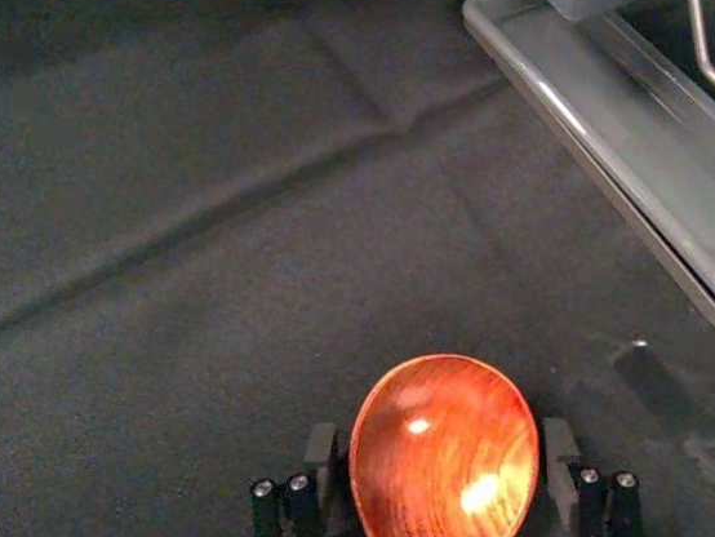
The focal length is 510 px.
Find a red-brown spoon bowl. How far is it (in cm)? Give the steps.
Location: (444, 458)
Edges: (350, 457), (538, 444)
Size in the image = √((538 - 350)² + (457 - 444)²) = 188 px
Real size ≈ 6.4 cm
Distance from the camera = focal length × real size / size in the image = 510 × 6.4 / 188 = 17.4 cm
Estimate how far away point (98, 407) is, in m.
0.19
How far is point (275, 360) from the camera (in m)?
0.20
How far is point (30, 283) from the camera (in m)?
0.22
